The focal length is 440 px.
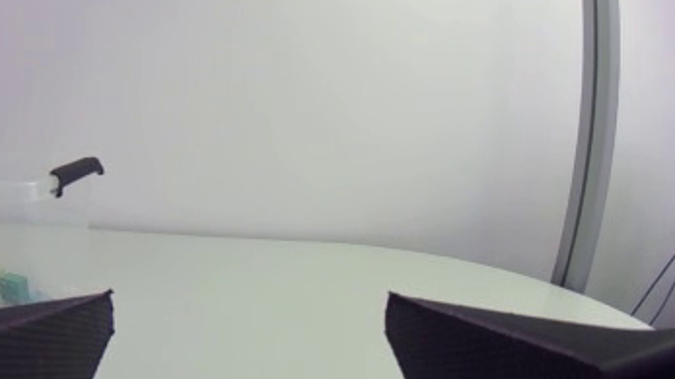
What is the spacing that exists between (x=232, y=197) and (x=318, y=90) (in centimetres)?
24.4

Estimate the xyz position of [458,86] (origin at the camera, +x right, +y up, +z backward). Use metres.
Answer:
(0.235, 0.193, -0.810)

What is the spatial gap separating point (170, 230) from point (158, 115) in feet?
0.698

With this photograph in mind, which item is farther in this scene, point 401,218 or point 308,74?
point 401,218

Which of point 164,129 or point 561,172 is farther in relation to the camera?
point 561,172

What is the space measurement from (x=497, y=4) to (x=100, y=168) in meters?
0.764

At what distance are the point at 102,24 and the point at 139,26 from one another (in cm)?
7.0

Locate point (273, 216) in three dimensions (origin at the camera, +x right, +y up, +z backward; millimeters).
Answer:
(-116, -50, -800)

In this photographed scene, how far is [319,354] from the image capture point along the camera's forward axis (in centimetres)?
44.1

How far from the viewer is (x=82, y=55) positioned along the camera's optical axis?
663 mm

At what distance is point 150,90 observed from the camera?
0.705 metres

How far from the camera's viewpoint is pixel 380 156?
812 millimetres

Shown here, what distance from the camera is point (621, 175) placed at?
3.057ft

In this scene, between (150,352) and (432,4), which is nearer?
(150,352)

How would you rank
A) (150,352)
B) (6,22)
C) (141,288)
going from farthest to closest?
(6,22), (141,288), (150,352)

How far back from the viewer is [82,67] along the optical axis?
2.193 ft

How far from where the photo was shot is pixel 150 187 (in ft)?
2.440

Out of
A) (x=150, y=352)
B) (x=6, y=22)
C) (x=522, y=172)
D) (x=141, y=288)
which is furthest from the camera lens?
(x=522, y=172)

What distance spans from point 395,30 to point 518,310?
512 millimetres

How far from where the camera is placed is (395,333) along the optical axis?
10.3 centimetres

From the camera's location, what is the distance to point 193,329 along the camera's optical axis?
45.3 centimetres

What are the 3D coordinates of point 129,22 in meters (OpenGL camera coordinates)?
(-0.351, 0.296, -0.669)

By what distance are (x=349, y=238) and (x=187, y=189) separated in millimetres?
314
